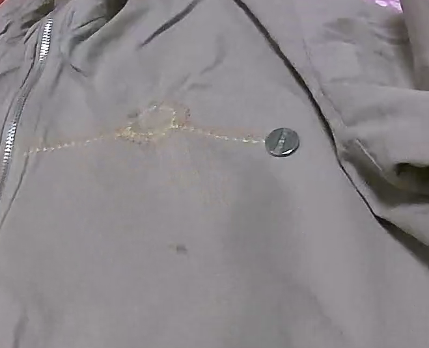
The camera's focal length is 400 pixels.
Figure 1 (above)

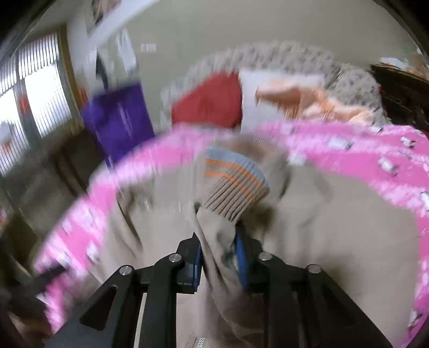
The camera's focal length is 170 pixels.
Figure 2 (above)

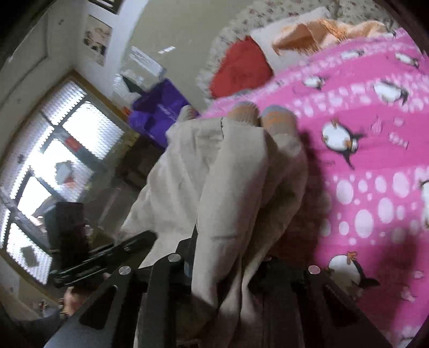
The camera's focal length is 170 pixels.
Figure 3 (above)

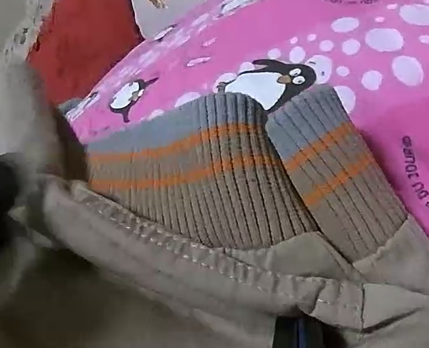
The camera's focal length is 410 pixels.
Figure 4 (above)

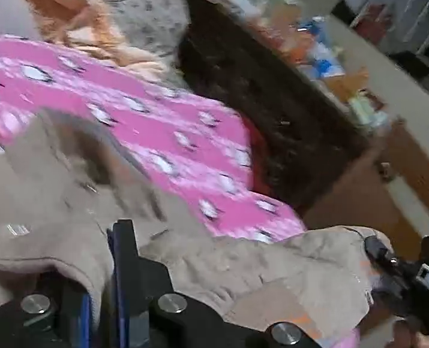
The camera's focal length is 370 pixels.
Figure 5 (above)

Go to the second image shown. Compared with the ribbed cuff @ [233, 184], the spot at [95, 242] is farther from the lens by 15.2 centimeters.
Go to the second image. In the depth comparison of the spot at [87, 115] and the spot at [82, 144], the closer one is the spot at [87, 115].
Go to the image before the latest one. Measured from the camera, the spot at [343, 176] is 12.3 centimeters away.
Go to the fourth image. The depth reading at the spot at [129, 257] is 13.1 centimeters.
